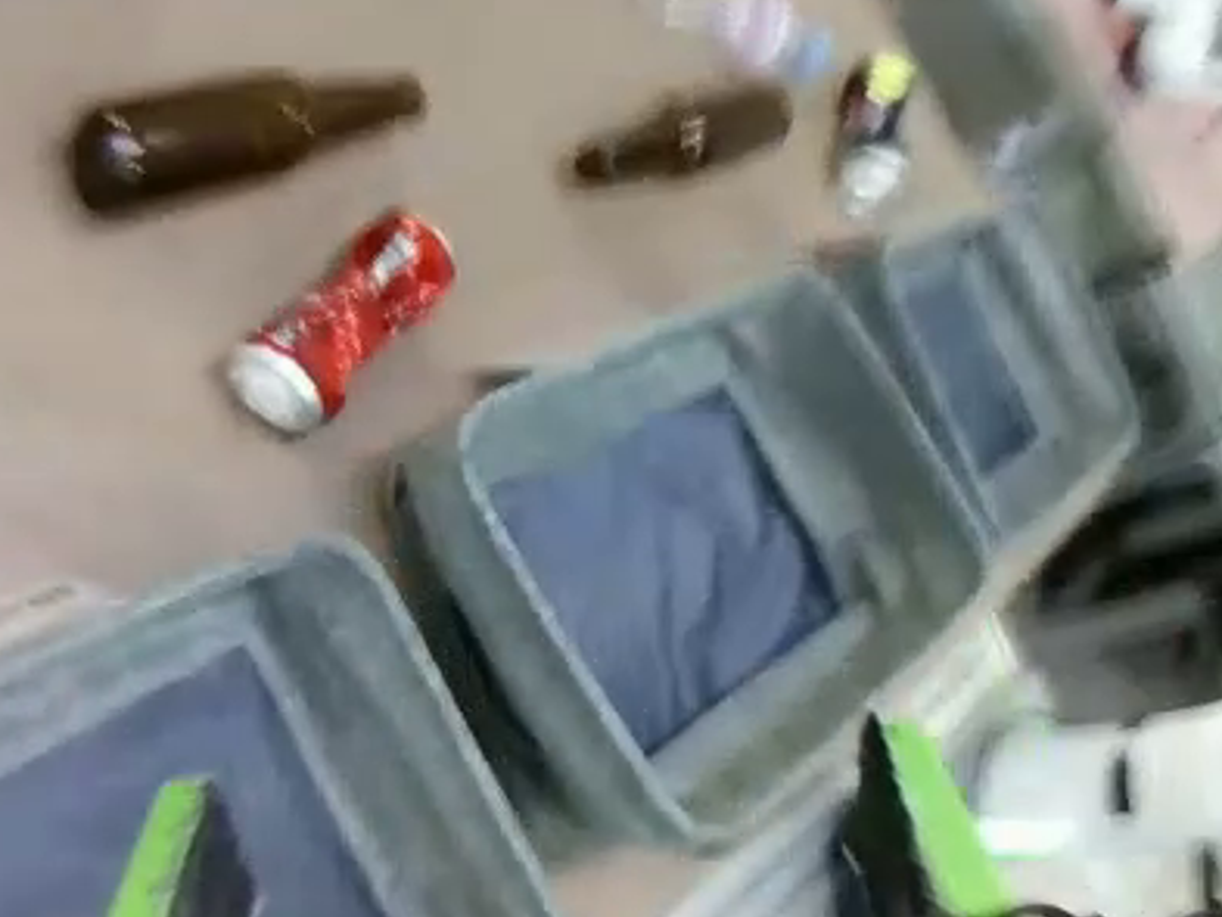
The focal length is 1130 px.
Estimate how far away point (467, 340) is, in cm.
60.0
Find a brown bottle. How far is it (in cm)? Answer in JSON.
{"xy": [234, 129], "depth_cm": 50.5}
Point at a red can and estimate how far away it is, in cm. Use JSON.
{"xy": [290, 371], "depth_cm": 48.3}
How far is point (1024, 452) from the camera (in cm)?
85.6
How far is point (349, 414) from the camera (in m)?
0.548
